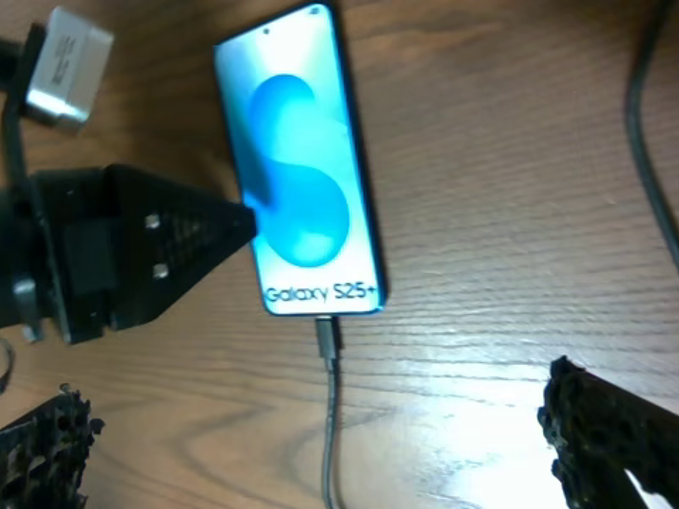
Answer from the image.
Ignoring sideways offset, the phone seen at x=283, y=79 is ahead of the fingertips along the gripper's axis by 0.176 m.
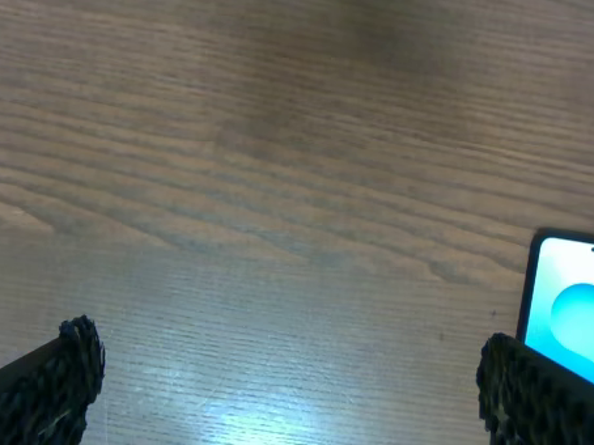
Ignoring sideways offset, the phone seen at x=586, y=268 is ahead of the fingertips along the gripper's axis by 0.160 m.
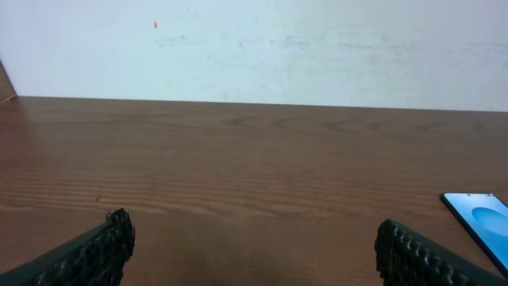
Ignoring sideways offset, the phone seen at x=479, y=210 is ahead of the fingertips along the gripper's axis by 0.189 m.
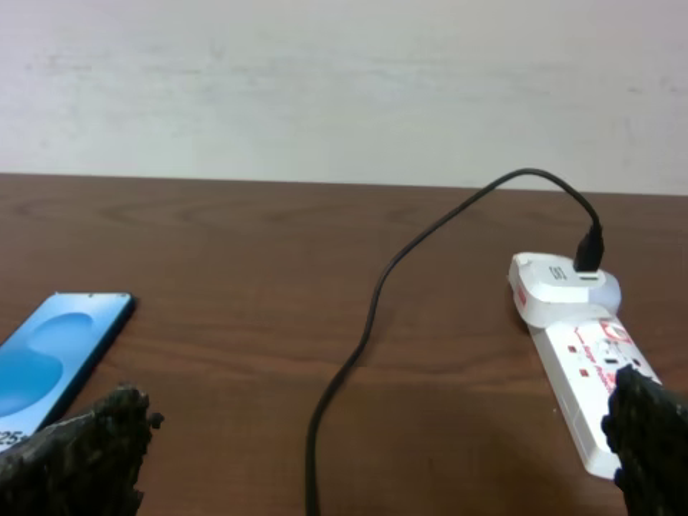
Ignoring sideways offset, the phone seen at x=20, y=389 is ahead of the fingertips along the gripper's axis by 0.163 m.
